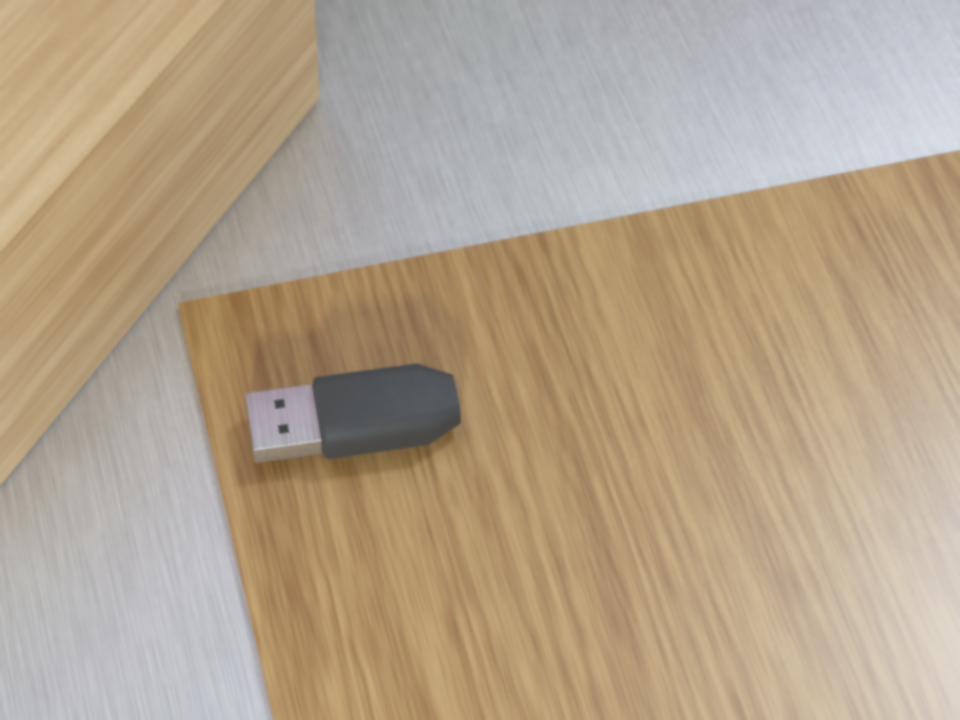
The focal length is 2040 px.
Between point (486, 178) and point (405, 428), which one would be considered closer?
point (405, 428)

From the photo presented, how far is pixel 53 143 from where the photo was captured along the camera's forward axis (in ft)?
1.09

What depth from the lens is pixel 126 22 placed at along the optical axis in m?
0.35

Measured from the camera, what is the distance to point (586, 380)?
36.8 centimetres

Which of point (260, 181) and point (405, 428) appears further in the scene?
point (260, 181)

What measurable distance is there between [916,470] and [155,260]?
0.14 meters

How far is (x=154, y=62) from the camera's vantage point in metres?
0.34

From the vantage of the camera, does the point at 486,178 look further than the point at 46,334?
Yes

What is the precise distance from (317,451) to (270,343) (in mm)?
27

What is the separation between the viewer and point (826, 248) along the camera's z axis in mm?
387

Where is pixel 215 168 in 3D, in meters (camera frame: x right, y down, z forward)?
(-0.049, -0.035, 0.377)

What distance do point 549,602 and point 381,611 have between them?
0.03 metres

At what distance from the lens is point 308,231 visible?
0.39 metres

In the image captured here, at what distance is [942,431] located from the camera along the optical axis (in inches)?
14.33

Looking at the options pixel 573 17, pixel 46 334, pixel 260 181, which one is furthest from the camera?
pixel 573 17

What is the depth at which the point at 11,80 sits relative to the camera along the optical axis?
339 millimetres

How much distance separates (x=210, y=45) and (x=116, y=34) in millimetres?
17

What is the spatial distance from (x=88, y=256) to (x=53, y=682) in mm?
72

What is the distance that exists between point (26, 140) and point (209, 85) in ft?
0.13

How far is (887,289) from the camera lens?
0.38 meters

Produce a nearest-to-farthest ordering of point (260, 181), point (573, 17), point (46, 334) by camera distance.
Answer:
point (46, 334) < point (260, 181) < point (573, 17)

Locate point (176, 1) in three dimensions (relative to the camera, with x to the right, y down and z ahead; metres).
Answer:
(-0.052, -0.062, 0.350)

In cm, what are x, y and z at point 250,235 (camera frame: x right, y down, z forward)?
(-4.4, -2.4, 38.7)
